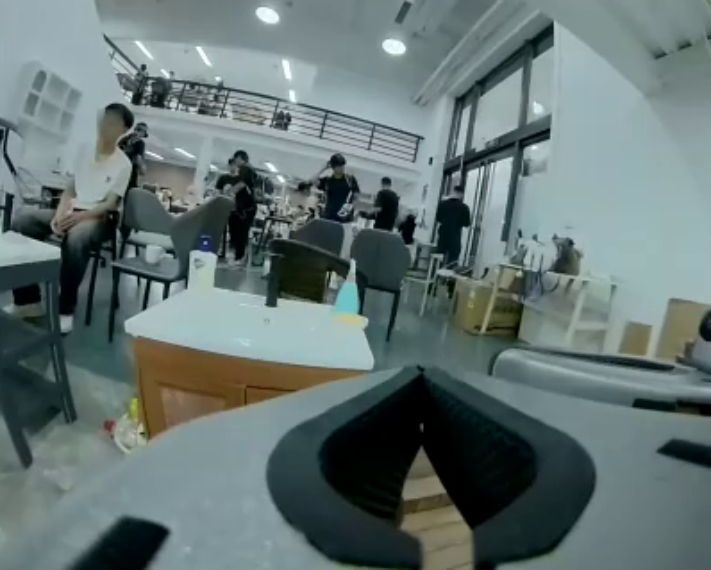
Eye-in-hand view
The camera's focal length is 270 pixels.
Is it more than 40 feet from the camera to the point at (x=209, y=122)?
No.
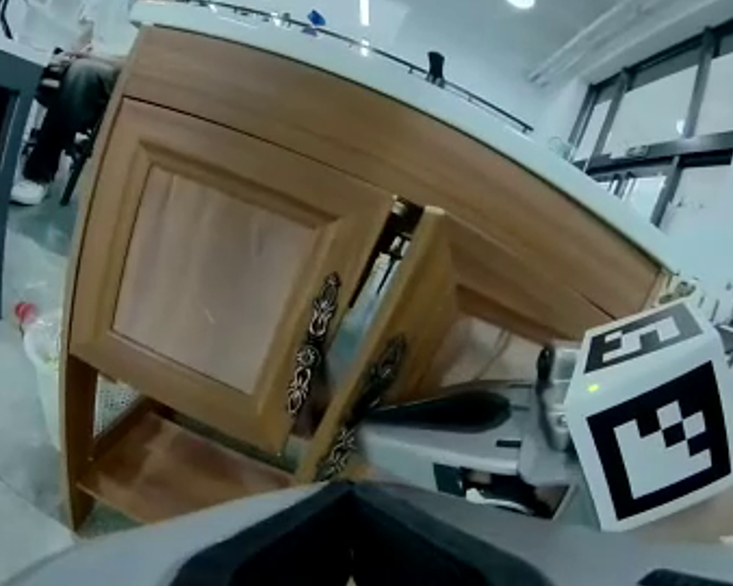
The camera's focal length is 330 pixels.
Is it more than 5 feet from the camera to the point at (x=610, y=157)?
Yes.
